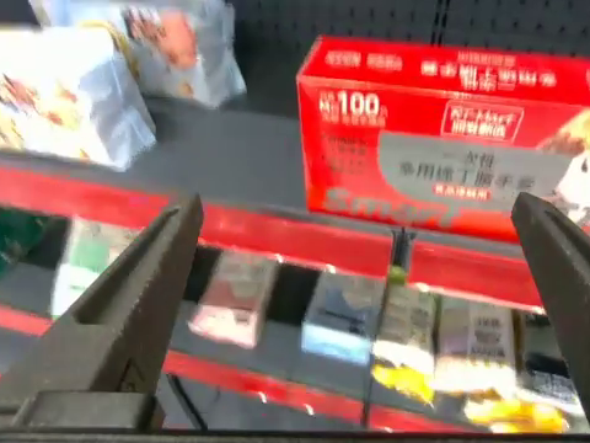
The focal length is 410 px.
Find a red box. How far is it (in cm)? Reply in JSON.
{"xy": [444, 128], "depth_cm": 25.3}
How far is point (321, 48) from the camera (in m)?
0.28
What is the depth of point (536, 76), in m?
0.25
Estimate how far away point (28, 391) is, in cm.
6.5
